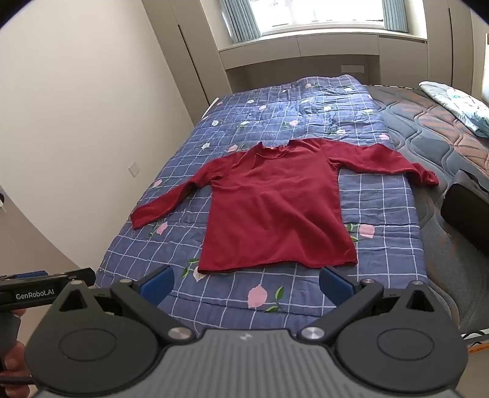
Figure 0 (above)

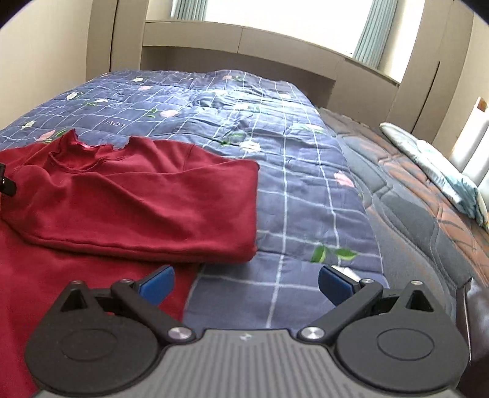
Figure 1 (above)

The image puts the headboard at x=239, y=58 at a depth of 154.7 cm.
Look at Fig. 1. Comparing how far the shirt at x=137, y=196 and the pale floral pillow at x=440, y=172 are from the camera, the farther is the pale floral pillow.
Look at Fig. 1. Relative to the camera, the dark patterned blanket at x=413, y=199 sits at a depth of 49.7 cm.
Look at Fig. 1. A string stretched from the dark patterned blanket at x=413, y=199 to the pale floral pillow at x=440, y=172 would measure 38.7 cm.
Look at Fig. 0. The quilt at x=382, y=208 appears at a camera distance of 51.9 cm.
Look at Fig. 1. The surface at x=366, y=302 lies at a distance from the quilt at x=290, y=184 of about 26.4 cm.
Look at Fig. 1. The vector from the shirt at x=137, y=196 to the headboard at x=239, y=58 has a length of 182.2 cm.
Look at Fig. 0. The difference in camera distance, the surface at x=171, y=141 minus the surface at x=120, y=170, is 51.1 cm.
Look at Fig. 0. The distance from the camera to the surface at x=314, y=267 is 47.0 cm.
